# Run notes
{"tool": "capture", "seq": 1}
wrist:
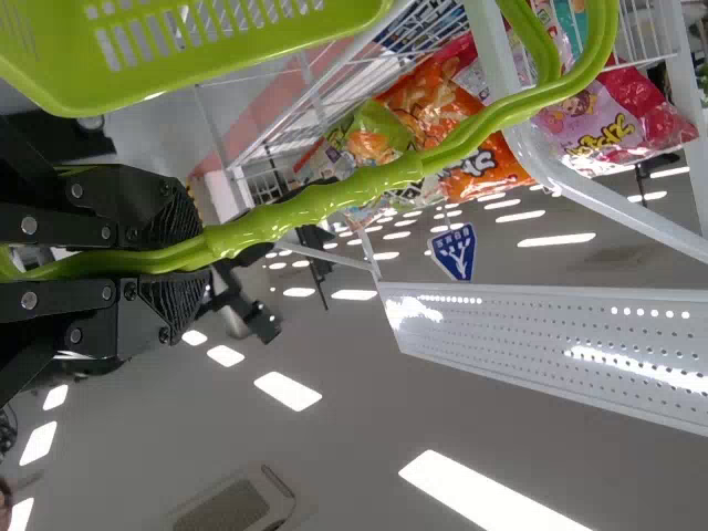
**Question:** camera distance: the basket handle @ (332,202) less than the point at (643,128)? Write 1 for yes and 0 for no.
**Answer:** 1

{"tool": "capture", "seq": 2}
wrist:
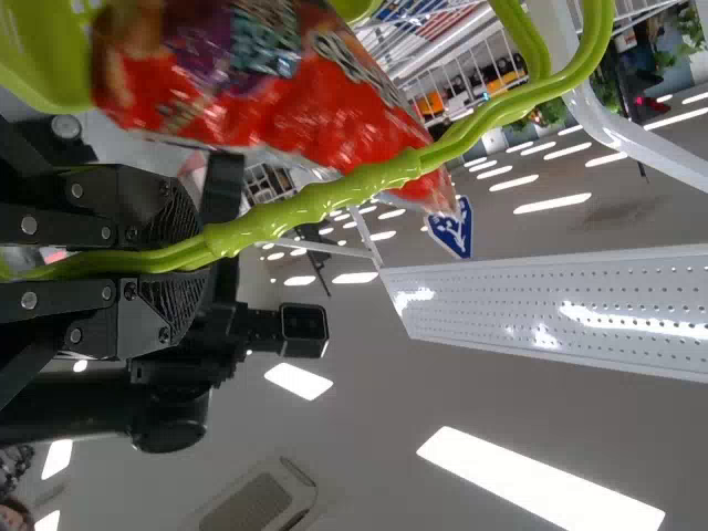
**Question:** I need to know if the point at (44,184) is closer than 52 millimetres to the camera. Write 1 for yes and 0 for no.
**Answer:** 0

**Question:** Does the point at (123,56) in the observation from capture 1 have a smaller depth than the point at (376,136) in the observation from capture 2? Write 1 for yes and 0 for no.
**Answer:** 0

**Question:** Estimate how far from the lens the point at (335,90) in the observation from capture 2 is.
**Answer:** 206 millimetres

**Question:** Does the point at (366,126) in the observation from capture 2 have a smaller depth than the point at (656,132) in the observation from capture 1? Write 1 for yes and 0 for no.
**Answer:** 1

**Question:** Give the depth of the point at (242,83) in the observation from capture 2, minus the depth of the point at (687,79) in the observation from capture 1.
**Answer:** -222 millimetres

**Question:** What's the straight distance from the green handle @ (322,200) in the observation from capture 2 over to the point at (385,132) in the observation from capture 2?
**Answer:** 77 millimetres

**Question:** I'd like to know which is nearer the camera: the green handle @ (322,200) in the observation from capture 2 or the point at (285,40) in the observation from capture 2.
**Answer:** the green handle @ (322,200) in the observation from capture 2

